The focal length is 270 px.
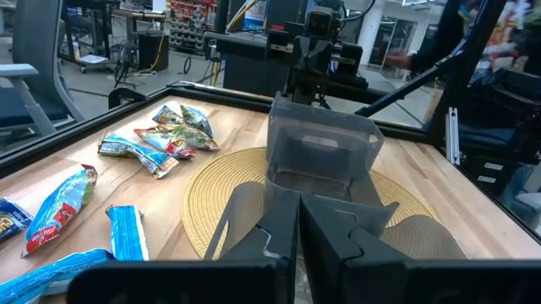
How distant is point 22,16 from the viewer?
1278 millimetres

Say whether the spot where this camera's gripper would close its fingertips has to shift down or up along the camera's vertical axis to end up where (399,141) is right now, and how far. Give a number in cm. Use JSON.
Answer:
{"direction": "up", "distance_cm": 5.2}

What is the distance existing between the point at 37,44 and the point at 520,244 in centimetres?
182.1

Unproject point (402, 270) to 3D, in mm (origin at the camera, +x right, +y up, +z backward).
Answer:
(17, -15, -36)

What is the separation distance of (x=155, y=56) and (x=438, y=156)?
358.3 centimetres

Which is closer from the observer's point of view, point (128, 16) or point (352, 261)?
point (352, 261)

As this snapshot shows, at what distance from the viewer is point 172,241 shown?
11.77 inches

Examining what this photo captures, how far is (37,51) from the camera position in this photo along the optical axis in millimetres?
1273

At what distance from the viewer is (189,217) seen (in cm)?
33.7

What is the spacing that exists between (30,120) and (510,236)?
1.91 metres

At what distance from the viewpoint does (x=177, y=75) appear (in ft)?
10.29

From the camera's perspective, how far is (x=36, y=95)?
4.346ft

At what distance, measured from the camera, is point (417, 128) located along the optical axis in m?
0.72

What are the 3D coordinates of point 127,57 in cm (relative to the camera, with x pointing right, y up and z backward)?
(-168.6, 112.0, -314.1)

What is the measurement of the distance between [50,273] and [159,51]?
3668mm

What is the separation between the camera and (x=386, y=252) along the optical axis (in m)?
0.06

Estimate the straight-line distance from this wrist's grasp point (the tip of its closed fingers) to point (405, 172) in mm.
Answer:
497

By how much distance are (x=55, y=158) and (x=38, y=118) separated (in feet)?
4.18

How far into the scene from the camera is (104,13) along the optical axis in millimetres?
3312

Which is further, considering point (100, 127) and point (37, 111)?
point (37, 111)

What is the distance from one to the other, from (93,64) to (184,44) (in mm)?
1355

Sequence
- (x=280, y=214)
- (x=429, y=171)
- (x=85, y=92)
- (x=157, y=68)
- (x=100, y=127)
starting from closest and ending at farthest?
(x=280, y=214) < (x=100, y=127) < (x=429, y=171) < (x=85, y=92) < (x=157, y=68)

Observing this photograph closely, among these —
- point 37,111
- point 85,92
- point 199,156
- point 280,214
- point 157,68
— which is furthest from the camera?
point 157,68

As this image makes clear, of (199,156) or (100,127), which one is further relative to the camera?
(100,127)

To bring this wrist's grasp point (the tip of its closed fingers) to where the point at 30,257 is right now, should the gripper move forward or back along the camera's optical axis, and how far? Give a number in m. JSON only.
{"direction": "forward", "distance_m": 0.140}

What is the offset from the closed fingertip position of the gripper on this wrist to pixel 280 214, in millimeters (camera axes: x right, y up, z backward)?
(-8, 1, 28)

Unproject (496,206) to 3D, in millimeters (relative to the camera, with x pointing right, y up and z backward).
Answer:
(401, -93, -484)
